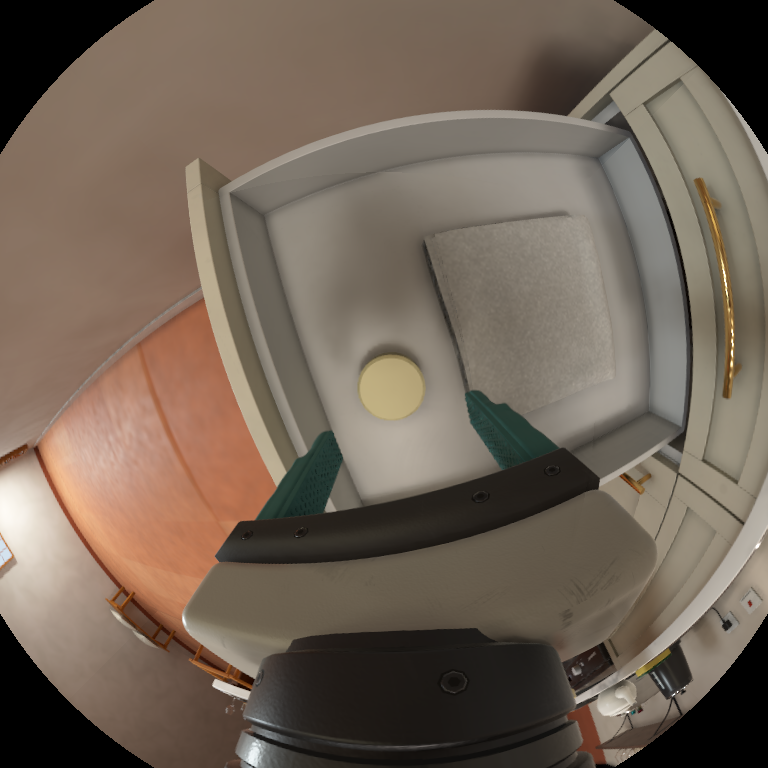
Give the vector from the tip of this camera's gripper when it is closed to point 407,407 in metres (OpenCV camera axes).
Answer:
(0.012, -0.006, 0.093)

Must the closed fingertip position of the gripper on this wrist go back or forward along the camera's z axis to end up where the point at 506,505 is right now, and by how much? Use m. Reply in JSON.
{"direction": "back", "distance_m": 0.128}

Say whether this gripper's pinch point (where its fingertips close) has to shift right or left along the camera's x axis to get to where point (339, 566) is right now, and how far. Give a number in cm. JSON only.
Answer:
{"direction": "left", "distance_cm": 2.2}

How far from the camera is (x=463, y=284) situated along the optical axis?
23.8 cm

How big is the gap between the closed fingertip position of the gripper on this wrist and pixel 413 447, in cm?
14.4

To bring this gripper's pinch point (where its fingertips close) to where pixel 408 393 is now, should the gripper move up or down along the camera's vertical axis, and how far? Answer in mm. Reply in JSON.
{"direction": "up", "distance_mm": 20}

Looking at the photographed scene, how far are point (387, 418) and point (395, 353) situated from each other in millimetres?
68

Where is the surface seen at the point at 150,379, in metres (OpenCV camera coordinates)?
(-1.157, -0.022, 0.984)

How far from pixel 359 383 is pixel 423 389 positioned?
0.214 ft

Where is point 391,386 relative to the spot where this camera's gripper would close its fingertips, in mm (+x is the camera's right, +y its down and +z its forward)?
(-5, -28, 88)

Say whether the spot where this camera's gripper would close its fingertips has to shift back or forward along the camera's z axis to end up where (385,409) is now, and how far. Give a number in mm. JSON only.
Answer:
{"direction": "forward", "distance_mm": 94}

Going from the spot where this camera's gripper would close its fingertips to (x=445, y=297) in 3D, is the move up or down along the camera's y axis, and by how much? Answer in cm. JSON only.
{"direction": "up", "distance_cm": 11.2}

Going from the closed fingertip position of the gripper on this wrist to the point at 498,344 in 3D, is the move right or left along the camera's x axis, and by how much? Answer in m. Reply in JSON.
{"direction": "right", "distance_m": 0.102}

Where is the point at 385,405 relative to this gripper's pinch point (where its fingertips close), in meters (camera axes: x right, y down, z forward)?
(-0.011, -0.008, 0.093)

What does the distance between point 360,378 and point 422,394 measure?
0.065 meters

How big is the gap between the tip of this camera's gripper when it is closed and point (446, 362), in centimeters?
13.4

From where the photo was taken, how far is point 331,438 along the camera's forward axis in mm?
179

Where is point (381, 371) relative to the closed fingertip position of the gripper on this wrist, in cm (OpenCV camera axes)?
(-1.5, -4.3, 8.5)

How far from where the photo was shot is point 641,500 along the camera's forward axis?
279 mm

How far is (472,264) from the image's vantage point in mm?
233
